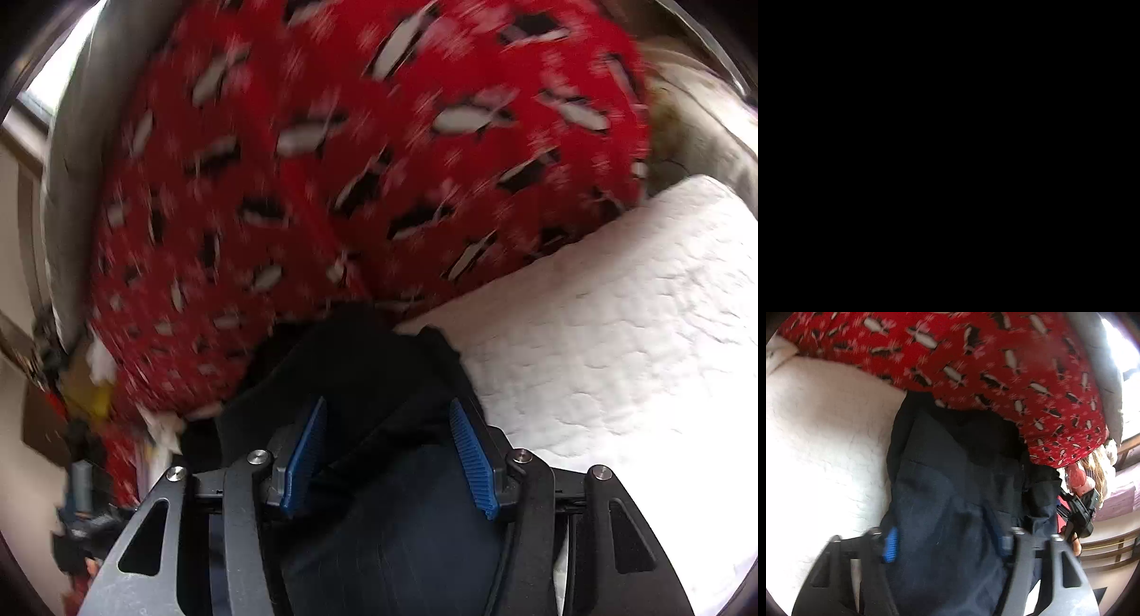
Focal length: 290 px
The spot at <565, 433> is how far from the spot at <552, 415>? (Unit: m) Number only. -> 0.013
Estimate the distance from the camera to the spot at <565, 433>. (Unit: m) Number only. -> 0.120
Range to the spot at <552, 415>? (Unit: m) Number only. -> 0.129
